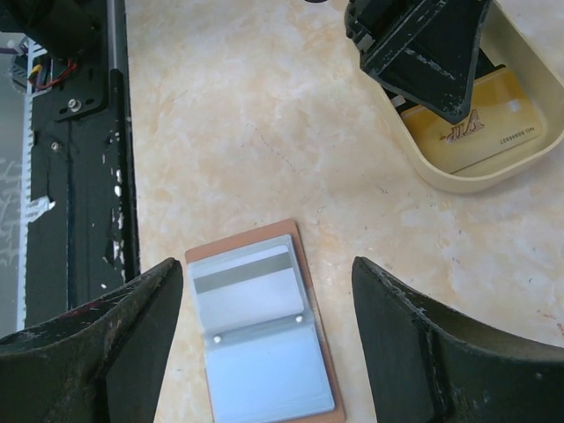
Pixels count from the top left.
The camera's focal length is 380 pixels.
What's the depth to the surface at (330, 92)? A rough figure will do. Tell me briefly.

Estimated at 34 cm.

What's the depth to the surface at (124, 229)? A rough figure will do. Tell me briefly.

Estimated at 37 cm.

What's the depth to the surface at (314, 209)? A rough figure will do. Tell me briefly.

Estimated at 32 cm.

